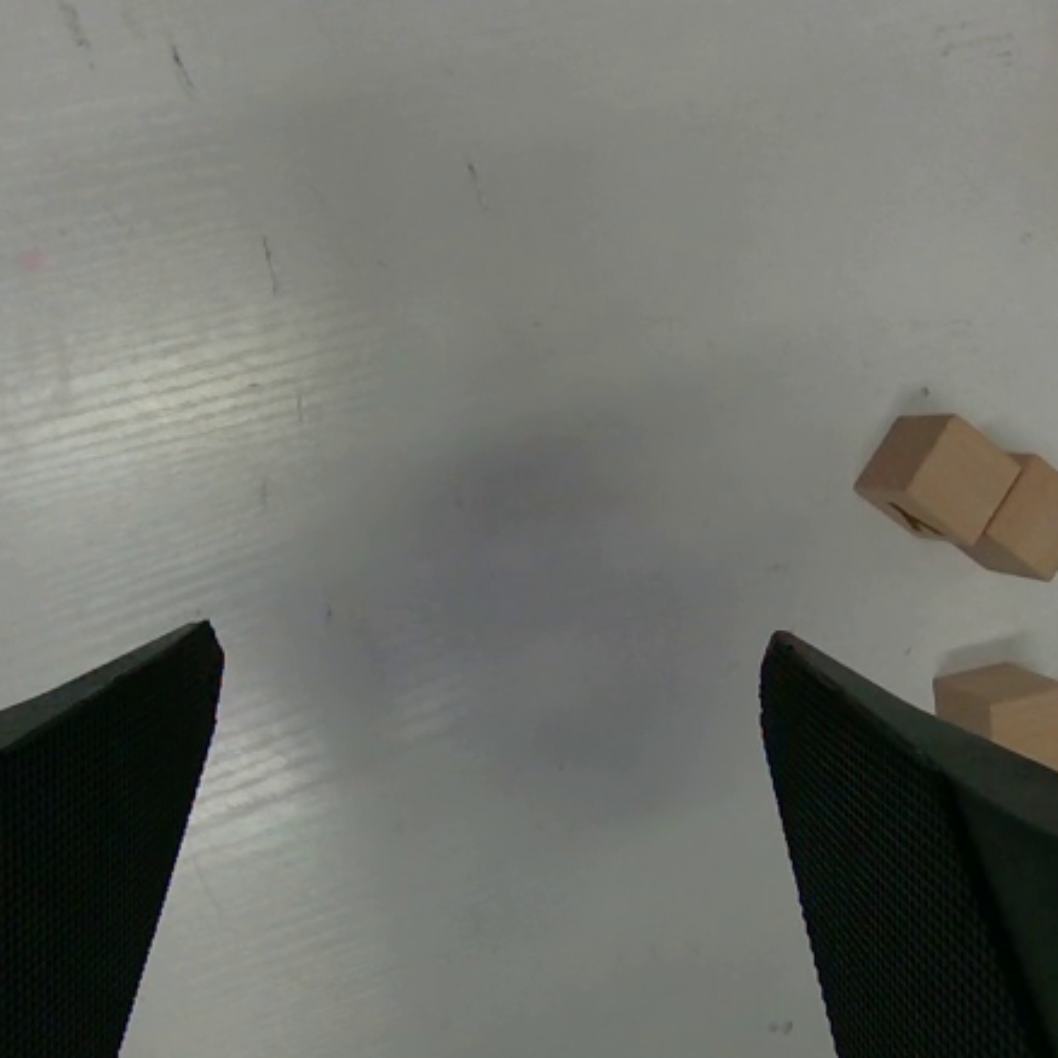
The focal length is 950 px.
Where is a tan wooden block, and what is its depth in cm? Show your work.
Location: (940, 479)
Edges: (885, 441), (993, 514)
Size in pixels = √((993 − 885)² + (514 − 441)²) = 130 px
Physical size ≈ 3.9 cm
Distance = focal length × physical size ÷ size in pixels = 950 × 3.9 ÷ 130 = 28.5 cm
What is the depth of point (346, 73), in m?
0.27
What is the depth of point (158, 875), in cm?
12.5
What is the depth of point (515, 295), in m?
0.28
